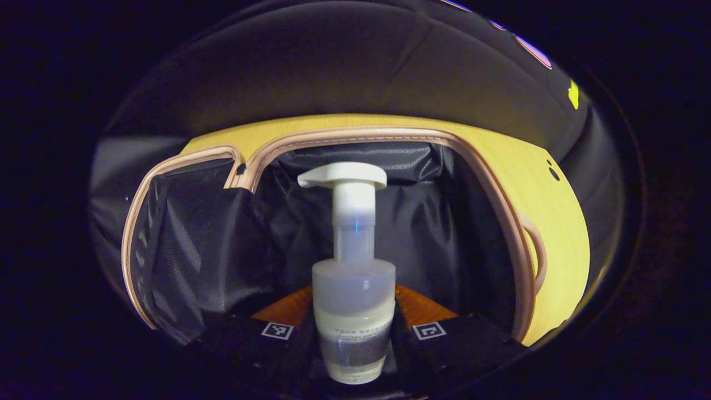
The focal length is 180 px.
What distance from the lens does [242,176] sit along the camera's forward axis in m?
0.13

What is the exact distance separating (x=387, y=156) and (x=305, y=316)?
0.16 meters

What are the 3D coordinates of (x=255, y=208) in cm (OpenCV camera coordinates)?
(-8.9, 0.4, 13.7)

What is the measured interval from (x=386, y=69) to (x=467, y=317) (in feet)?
0.95

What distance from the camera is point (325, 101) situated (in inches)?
9.54

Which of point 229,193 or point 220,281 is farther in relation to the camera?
point 229,193

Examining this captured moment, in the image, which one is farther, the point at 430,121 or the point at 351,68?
the point at 430,121

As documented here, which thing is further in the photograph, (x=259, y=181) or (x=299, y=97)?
(x=299, y=97)

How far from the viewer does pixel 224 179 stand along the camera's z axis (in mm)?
141

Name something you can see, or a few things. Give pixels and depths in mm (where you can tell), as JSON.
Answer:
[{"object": "open suitcase", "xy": [389, 222]}, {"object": "pump bottle", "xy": [354, 278], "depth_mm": 83}]

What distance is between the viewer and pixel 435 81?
0.610ft

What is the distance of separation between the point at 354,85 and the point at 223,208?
0.23m

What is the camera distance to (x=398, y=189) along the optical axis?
0.20 m

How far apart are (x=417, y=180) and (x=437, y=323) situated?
160 millimetres

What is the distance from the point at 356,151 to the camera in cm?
16.5

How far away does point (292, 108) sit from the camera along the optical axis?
0.25m

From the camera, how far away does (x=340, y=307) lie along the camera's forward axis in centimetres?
7.6

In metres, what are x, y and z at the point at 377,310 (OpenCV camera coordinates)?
(0.009, 0.062, 0.077)
